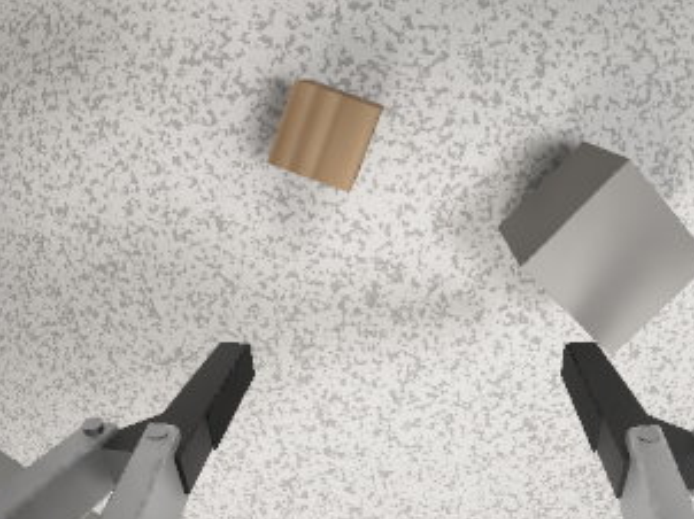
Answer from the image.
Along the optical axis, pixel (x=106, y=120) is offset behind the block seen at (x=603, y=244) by 4.2 cm.
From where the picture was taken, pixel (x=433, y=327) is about 17.6 cm away.
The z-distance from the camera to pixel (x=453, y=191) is 16.1 cm.
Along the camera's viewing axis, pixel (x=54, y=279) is 18.6 cm out.
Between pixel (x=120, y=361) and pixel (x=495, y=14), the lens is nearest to pixel (x=495, y=14).
